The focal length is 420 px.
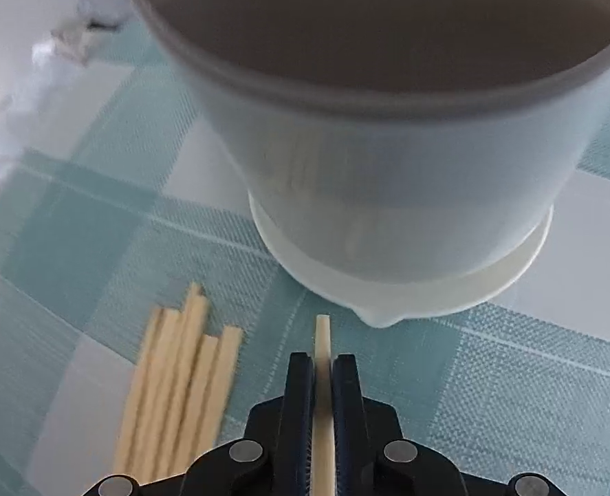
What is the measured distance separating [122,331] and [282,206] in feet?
0.327

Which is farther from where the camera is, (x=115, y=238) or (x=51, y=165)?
(x=51, y=165)

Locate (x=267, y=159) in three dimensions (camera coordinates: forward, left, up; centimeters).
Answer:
(7.8, 0.7, 1.6)

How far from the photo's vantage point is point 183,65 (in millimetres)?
63

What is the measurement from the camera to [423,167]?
6.3 cm

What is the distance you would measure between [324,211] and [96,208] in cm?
14.4

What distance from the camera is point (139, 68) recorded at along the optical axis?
8.90 inches

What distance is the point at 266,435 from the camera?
0.282 ft

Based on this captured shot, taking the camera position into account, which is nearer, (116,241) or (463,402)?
(463,402)

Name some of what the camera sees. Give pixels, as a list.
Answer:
- utensil holder (401, 82)
- single chopstick (324, 467)

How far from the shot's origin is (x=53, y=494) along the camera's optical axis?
0.132m

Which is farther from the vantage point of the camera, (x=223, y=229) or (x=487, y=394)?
(x=223, y=229)

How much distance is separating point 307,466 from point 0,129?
88.6cm

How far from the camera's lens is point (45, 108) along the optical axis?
68.8cm

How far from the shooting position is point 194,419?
137 millimetres

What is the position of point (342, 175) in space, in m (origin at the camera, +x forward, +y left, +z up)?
(0.070, -0.006, 0.012)

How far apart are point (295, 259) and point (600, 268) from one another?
4.65 inches

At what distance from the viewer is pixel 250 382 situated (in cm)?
14.2
